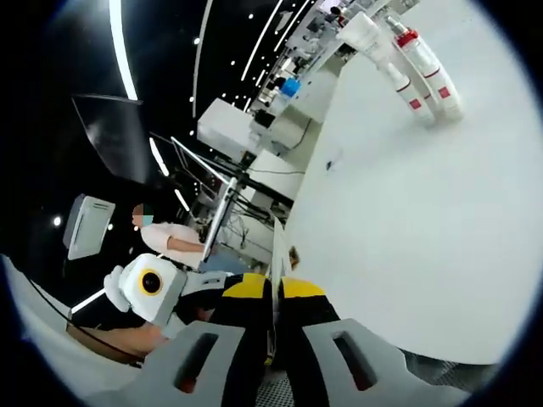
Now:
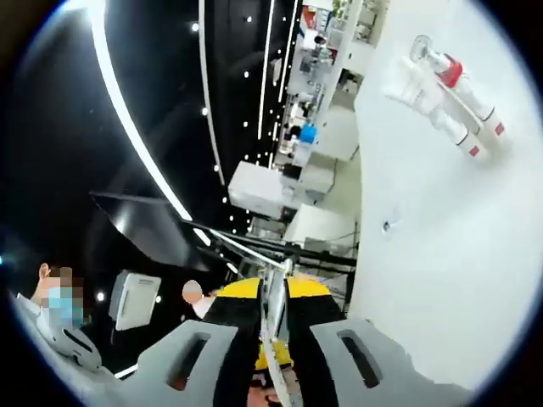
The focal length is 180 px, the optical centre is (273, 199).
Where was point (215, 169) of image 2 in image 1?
[190, 100]
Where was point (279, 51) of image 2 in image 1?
[294, 5]
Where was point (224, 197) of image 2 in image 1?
[192, 130]
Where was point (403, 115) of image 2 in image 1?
[376, 83]
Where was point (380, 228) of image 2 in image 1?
[323, 166]
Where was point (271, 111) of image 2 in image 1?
[262, 57]
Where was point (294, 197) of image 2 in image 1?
[259, 144]
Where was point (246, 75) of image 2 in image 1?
[250, 16]
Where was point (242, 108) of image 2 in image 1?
[234, 46]
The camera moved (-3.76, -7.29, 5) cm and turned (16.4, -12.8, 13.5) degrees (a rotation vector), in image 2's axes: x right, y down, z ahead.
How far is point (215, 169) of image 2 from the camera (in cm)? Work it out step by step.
Match in image 1: (190, 100)
Lens distortion: too large to triangulate
Estimated depth ~ 397.0 cm
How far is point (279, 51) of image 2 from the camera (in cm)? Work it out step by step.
Match in image 1: (294, 5)
Lens distortion: too large to triangulate
Estimated depth ~ 432.6 cm
